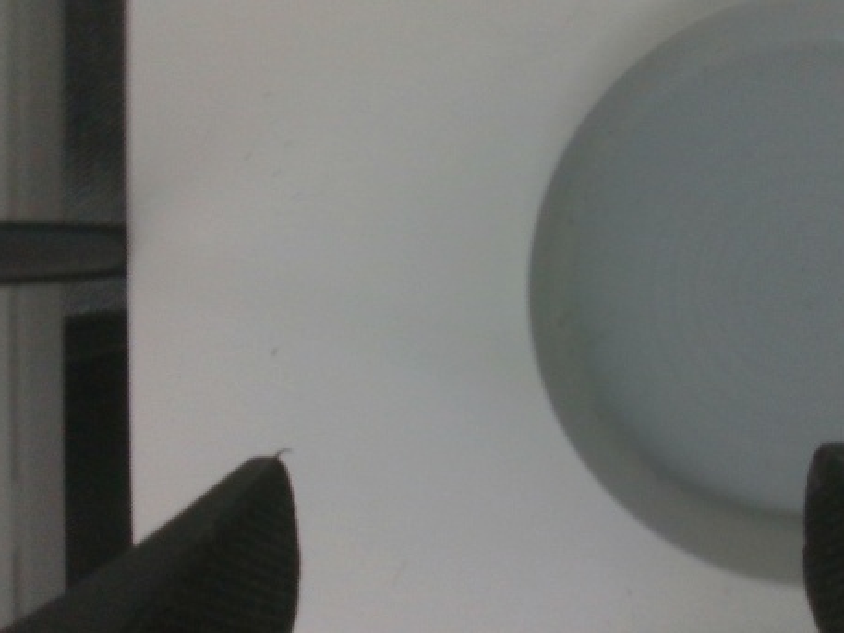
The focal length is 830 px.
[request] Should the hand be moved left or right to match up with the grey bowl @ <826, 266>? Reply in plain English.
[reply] For alignment with the grey bowl @ <826, 266>, the direction of travel is right.
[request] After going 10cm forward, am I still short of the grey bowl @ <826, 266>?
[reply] Yes
